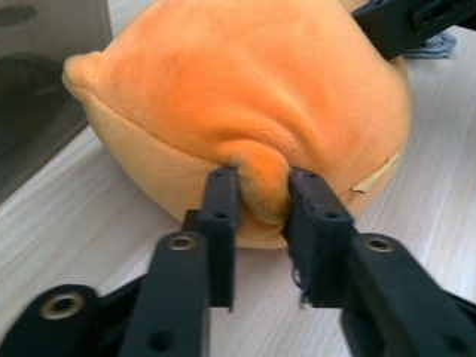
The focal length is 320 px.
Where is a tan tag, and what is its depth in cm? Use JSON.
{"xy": [368, 182], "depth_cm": 12.4}
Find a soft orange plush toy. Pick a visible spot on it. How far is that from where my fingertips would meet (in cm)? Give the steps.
Where the fingertips would meet: pixel (264, 196), depth: about 11.2 cm
Soft orange plush toy: pixel (252, 85), depth: about 12.2 cm
Ahead = object depth - fingertip depth = 12.2 - 11.2 = 1.0 cm
Right of the fingertips: about -0.4 cm
Down from the fingertips: about -4.2 cm
Total distance = sqrt(ahead^2 + right^2 + down^2) = sqrt(1.0^2 + (-0.4)^2 + (-4.2)^2) = 4.3 cm
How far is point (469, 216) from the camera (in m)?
0.178
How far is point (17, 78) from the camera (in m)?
0.244
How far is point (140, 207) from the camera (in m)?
0.177
